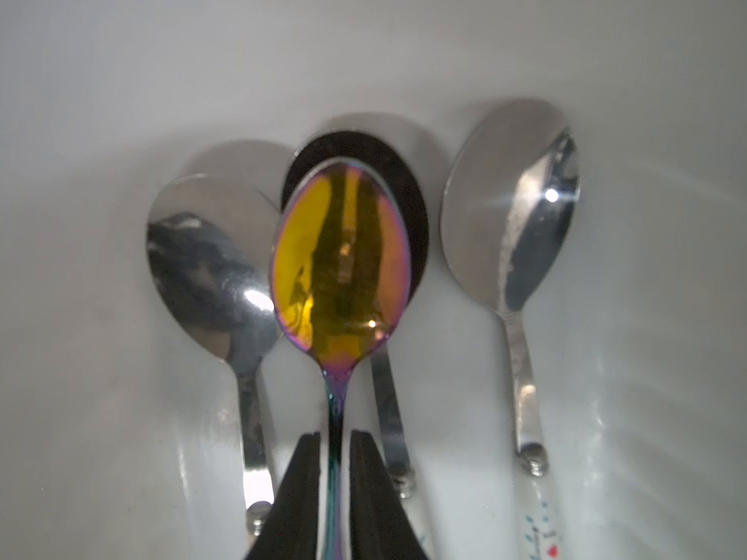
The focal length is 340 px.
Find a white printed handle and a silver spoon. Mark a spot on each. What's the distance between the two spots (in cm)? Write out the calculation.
White printed handle: at (537, 508), depth ≈ 10.3 cm
Silver spoon: at (511, 193), depth ≈ 8.2 cm
Offset in the image plane ≈ 8.8 cm
Depth offset = 10.3 - 8.2 = 2.1 cm
Straight-line distance = √(offset in the image plane² + depth offset²) = √(8.8² + 2.1²) = 9.0 cm
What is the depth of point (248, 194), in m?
0.08
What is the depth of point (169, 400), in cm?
9.7
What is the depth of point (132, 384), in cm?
9.8
